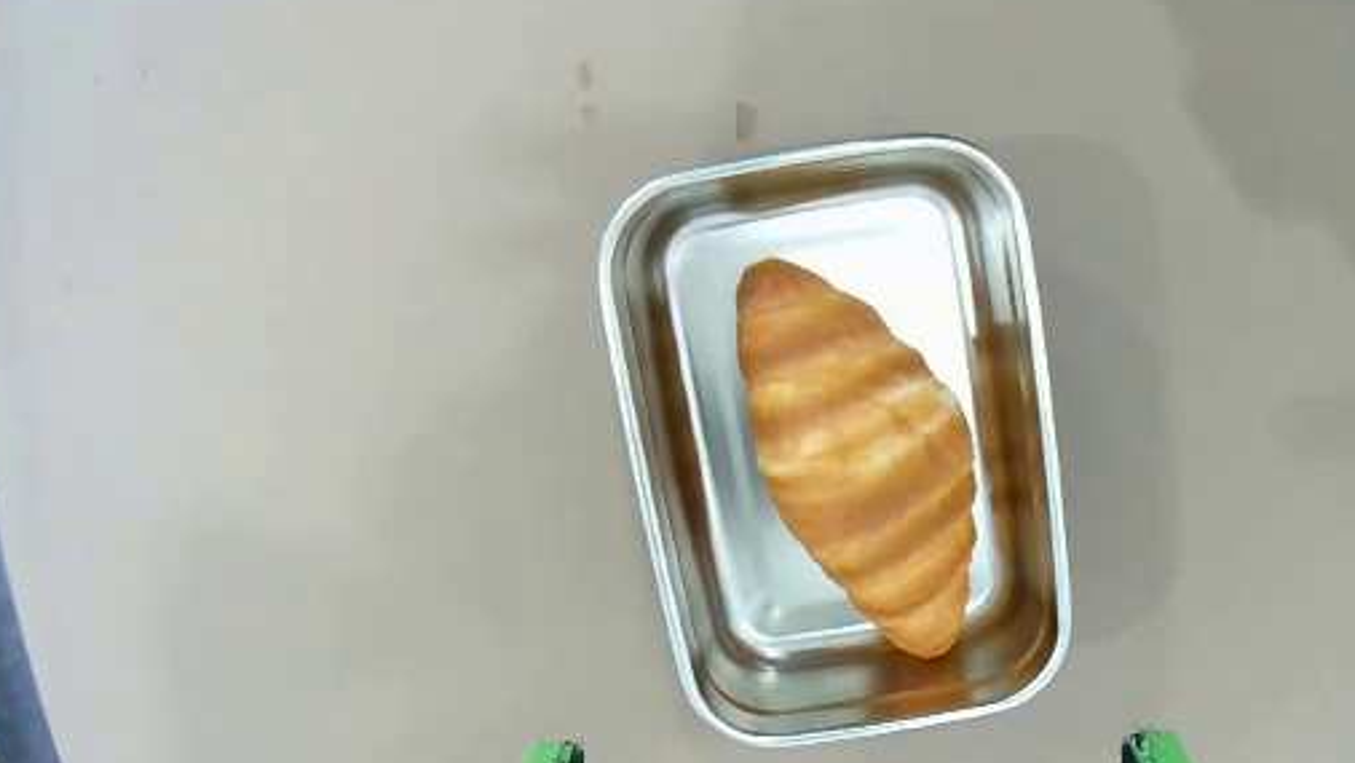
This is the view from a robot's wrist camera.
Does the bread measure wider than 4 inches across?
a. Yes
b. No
b. No
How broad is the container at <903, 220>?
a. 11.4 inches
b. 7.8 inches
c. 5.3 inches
c. 5.3 inches
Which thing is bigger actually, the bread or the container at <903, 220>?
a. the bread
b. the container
b. the container
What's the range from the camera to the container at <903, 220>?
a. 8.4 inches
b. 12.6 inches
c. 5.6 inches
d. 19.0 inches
b. 12.6 inches
